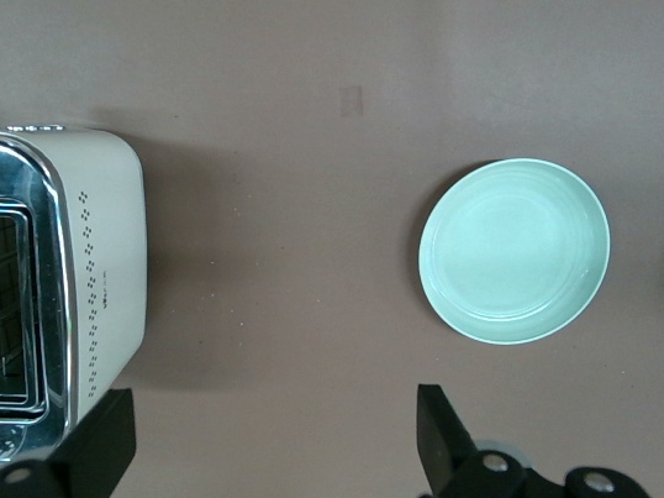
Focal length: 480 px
- How wide is the mint-green plate located at (515, 245), so I know how far to open the claw?
- around 0.198 meters
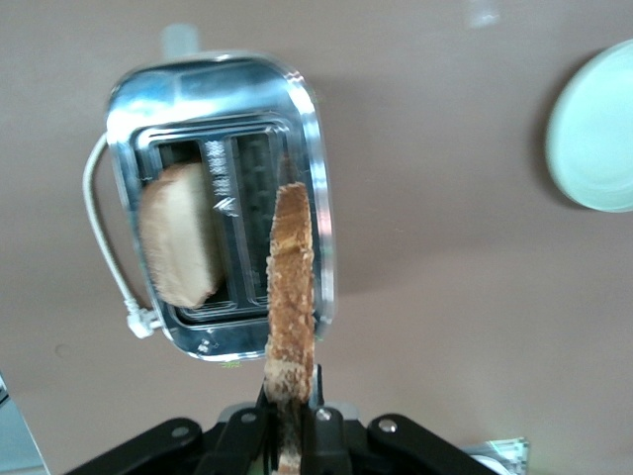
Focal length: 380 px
- How wide is the tan bread slice located at (179, 237), so I know how far to open the claw?
- around 0.055 meters
